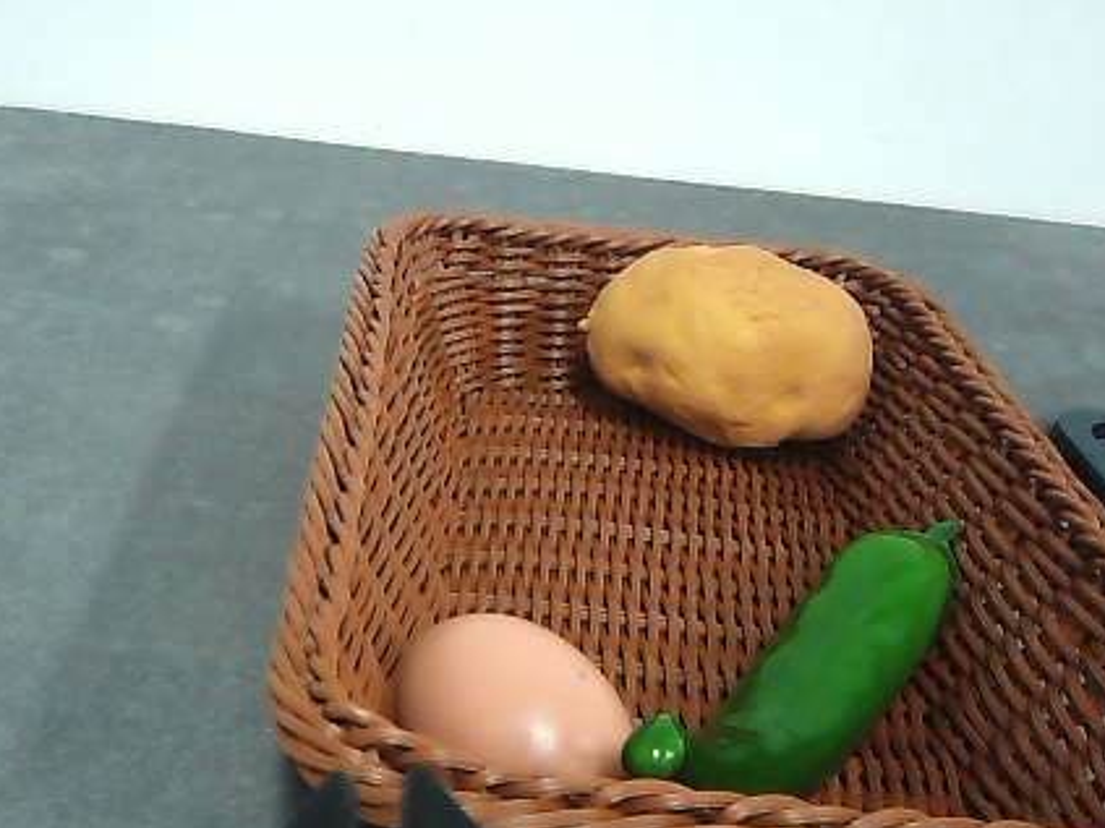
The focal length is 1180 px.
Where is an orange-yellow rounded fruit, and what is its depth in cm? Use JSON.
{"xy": [730, 338], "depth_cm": 37.1}
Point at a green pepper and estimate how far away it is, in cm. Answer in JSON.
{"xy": [834, 669], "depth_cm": 27.3}
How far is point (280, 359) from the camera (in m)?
0.459
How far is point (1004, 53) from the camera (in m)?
0.662
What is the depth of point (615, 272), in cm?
42.8
